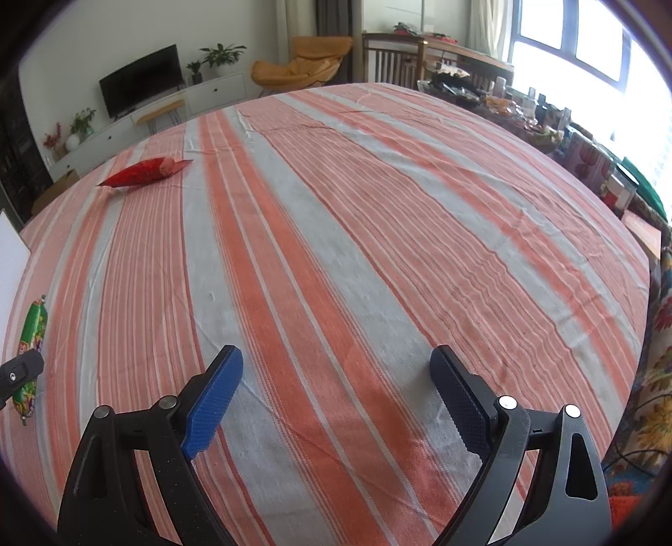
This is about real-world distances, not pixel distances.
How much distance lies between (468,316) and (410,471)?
0.282ft

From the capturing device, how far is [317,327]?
5.05 inches

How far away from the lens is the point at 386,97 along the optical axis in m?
0.414

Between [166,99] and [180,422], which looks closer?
[180,422]

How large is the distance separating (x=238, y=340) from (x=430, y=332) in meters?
0.098

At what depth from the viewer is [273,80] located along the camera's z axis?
4.620 ft

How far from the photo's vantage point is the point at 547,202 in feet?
0.656

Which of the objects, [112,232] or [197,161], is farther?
[197,161]

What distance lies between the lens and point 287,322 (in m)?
0.131

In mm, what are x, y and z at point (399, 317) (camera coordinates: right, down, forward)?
(35, 21, 131)

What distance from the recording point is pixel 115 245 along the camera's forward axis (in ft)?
0.584

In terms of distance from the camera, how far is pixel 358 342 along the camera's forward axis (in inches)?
4.85

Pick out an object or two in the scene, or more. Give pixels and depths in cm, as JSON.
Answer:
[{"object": "wooden chair", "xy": [395, 59], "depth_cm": 142.6}]

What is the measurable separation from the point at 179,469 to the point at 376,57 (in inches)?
97.74

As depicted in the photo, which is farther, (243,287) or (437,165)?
(437,165)

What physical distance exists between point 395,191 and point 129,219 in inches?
10.19

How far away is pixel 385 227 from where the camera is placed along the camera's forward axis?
0.172 m

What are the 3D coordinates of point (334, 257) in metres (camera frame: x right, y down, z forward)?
(0.001, -0.013, 0.157)
